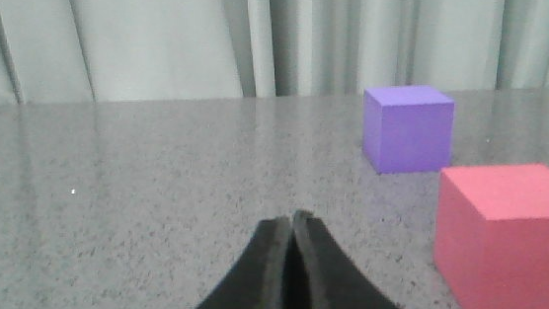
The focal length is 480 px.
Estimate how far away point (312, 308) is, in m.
0.08
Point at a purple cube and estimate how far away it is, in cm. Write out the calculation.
Pixel: (408, 119)
Edges: (363, 129), (451, 129)
Apparent size = 451 − 363 = 88 px
Actual size ≈ 7.7 cm
Depth = focal length × actual size ÷ apparent size = 480 × 7.7 ÷ 88 = 42.0 cm
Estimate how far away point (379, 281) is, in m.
0.27
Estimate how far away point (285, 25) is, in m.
0.65
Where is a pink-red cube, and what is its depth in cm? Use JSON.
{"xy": [519, 251], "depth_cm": 22.3}
